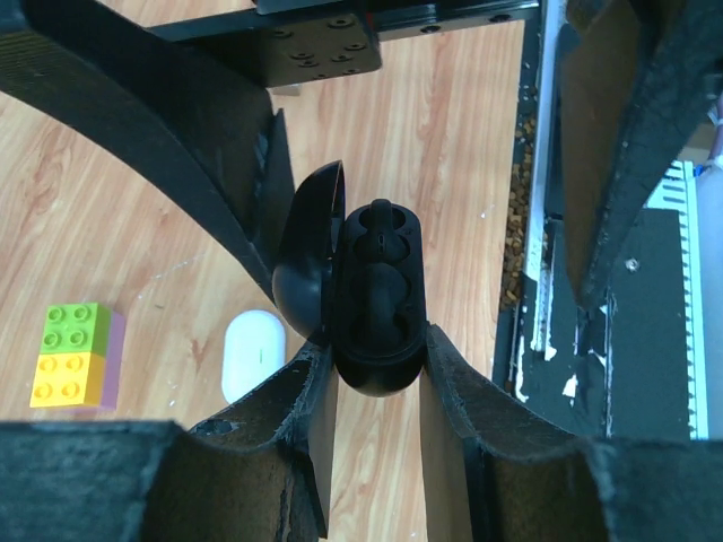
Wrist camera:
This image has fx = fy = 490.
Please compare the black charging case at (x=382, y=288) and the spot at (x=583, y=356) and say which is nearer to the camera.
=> the black charging case at (x=382, y=288)
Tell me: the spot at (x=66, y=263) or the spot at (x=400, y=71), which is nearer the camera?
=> the spot at (x=66, y=263)
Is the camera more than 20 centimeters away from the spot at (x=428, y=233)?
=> yep
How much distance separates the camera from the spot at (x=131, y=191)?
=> 39.2 centimeters
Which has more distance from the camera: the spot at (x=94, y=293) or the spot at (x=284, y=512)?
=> the spot at (x=94, y=293)
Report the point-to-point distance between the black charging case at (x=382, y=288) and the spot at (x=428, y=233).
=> 25.3 centimeters
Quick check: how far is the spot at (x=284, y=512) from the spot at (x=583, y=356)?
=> 32.2 centimeters
